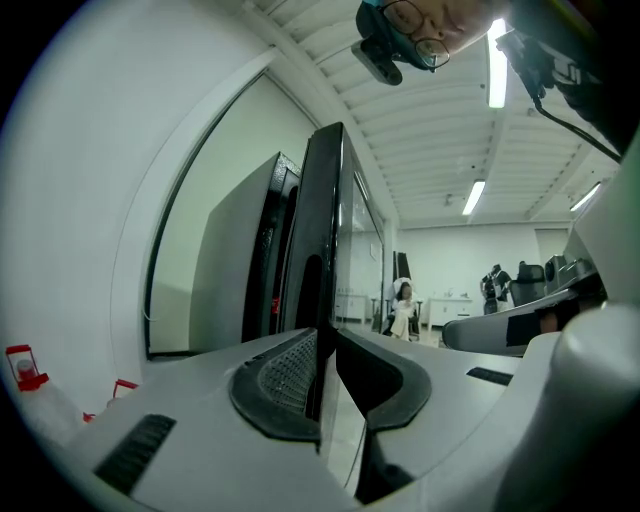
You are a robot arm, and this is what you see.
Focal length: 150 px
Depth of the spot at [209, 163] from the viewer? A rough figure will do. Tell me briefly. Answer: 0.6 meters, roughly.
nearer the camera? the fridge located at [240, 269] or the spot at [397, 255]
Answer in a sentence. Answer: The fridge located at [240, 269] is nearer the lens.
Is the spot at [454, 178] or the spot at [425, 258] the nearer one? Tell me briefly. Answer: The spot at [454, 178], I think.
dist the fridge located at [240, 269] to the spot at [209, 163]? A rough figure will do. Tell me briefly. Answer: About 0.9 meters apart.
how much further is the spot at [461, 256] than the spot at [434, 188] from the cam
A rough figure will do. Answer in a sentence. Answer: The spot at [461, 256] is farther by 0.6 meters.
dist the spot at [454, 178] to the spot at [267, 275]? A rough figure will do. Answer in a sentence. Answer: I'd say 3.5 meters.
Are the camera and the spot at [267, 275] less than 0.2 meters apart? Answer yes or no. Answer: Yes
